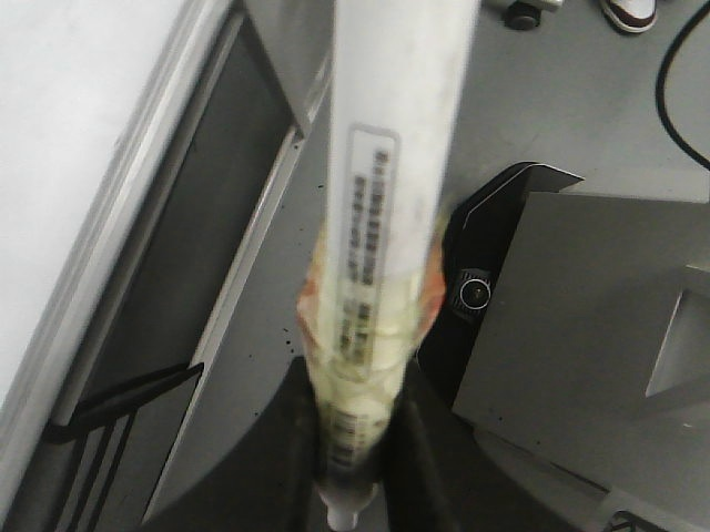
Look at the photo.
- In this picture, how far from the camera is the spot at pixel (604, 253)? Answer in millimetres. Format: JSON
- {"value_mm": 643}
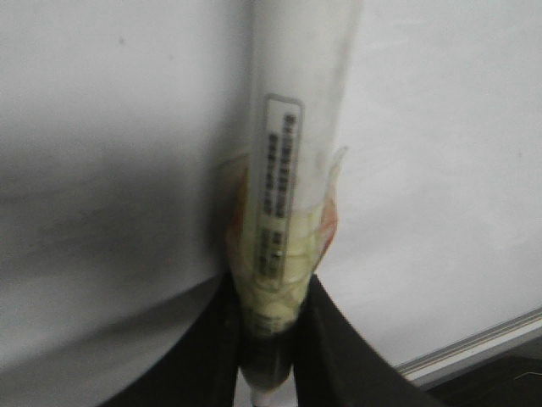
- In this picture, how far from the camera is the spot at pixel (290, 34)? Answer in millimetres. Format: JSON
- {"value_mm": 61}
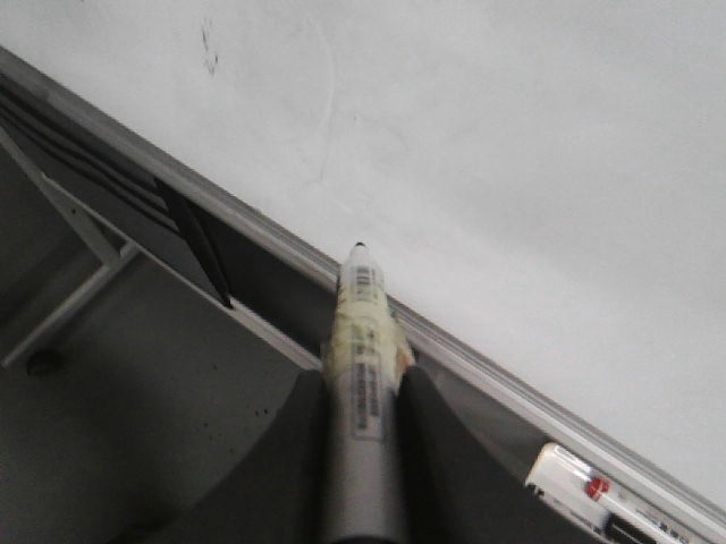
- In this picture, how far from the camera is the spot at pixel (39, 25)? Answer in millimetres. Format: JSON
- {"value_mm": 403}
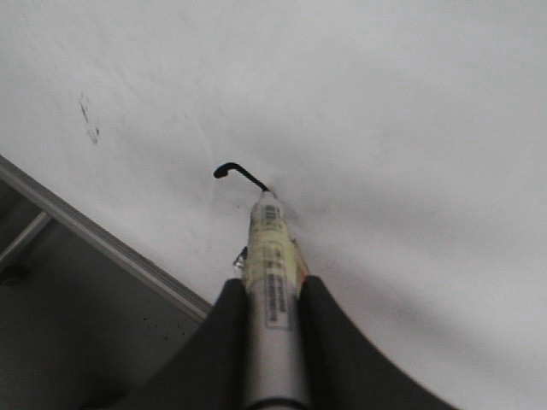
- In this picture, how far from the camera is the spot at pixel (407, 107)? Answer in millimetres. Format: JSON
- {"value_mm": 150}
